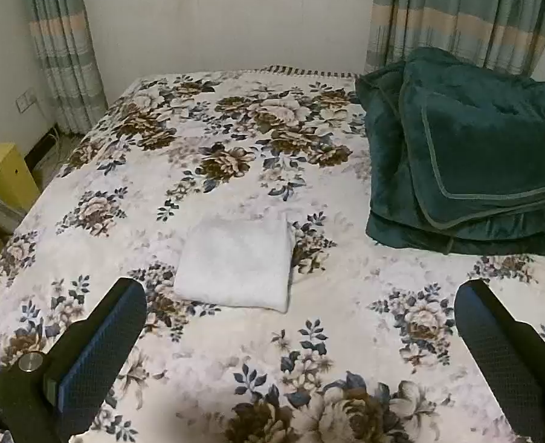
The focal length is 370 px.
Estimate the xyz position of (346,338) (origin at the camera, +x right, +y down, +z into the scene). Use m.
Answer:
(0.157, 0.259, 0.776)

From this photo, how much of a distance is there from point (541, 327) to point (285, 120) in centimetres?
104.1

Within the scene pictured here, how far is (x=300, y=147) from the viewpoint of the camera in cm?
117.4

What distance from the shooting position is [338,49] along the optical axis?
162.9 centimetres

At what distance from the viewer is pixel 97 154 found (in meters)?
1.219

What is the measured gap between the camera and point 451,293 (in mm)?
827

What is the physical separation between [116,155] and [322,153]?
706 millimetres

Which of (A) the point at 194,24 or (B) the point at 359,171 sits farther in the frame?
(A) the point at 194,24

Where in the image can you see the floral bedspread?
(242,151)

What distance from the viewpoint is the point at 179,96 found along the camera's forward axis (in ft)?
4.701

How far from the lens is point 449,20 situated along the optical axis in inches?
52.80

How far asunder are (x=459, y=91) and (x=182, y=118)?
991mm

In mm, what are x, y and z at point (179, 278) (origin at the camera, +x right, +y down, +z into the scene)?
(-215, 135, 840)

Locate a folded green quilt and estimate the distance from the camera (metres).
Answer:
(496, 170), 0.758 metres

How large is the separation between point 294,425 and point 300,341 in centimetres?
19.0

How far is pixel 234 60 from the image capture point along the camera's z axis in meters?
1.772

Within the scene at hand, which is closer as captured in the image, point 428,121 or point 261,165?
point 428,121

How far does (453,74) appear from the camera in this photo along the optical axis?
1.131 metres

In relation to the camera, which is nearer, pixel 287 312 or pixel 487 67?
pixel 287 312
